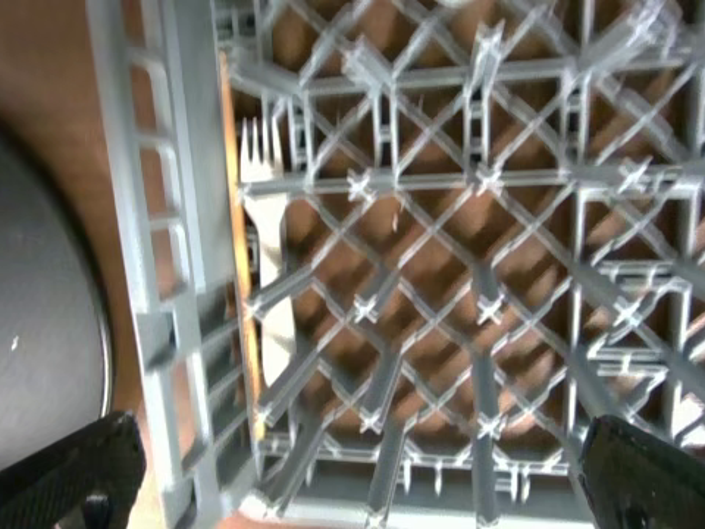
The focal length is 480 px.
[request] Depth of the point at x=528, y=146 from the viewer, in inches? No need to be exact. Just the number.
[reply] 10
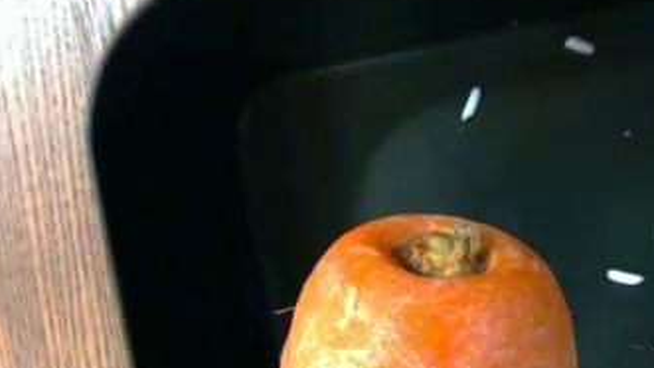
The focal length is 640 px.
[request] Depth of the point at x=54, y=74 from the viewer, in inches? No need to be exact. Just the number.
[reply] 7
